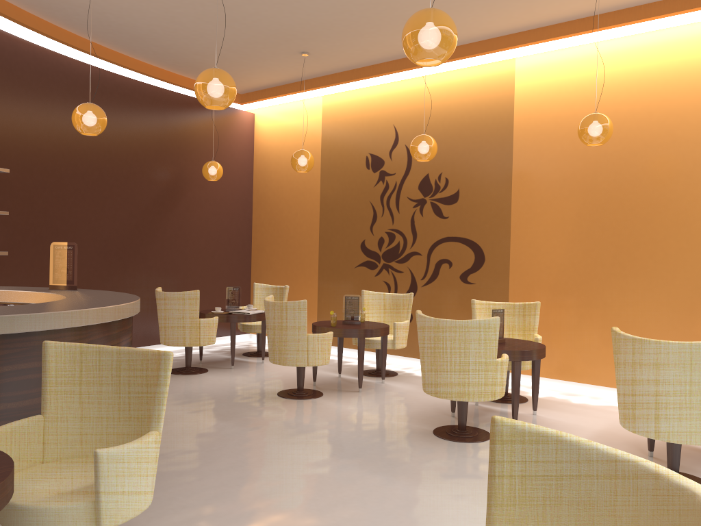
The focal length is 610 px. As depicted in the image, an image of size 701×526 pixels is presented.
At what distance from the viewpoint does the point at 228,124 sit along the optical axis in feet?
32.0

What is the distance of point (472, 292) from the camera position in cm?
762

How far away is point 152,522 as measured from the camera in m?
3.26

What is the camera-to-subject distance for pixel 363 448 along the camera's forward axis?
15.1 ft

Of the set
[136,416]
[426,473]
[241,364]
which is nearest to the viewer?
[136,416]

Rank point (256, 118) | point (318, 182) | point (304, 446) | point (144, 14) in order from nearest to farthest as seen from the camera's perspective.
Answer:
point (304, 446) < point (144, 14) < point (318, 182) < point (256, 118)

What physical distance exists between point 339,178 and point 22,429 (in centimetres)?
671

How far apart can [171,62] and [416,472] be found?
21.2 ft

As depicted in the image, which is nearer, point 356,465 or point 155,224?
point 356,465

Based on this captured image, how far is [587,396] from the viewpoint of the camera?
6.58 m

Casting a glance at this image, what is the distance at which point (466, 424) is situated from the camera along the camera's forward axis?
17.5ft

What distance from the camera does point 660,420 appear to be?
3782 millimetres

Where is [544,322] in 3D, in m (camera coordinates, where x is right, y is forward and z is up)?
(2.25, 7.03, -0.69)

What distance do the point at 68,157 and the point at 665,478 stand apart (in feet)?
24.9

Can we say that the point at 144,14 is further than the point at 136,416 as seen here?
Yes

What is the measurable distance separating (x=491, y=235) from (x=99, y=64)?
5.53 m

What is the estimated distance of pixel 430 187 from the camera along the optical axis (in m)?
8.02

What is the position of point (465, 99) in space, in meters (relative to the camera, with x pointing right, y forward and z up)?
(1.46, 7.70, 2.07)

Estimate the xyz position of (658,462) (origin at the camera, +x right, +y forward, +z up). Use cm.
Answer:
(225, 444, -146)

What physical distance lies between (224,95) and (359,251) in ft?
15.4

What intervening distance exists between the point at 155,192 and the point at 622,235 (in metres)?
6.14

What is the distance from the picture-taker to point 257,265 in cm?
1012

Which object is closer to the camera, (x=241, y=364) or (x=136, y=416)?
(x=136, y=416)
